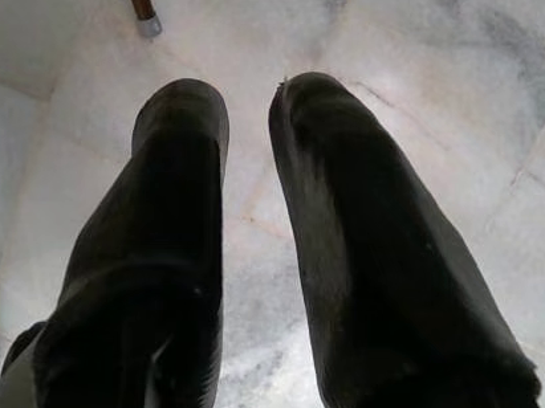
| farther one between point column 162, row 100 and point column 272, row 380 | Point column 272, row 380. |
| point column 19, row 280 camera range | 64.7 cm. |
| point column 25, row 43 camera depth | 61.4 cm. |
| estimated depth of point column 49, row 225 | 64.1 cm. |
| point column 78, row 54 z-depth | 62.0 cm. |
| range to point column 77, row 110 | 62.8 cm. |
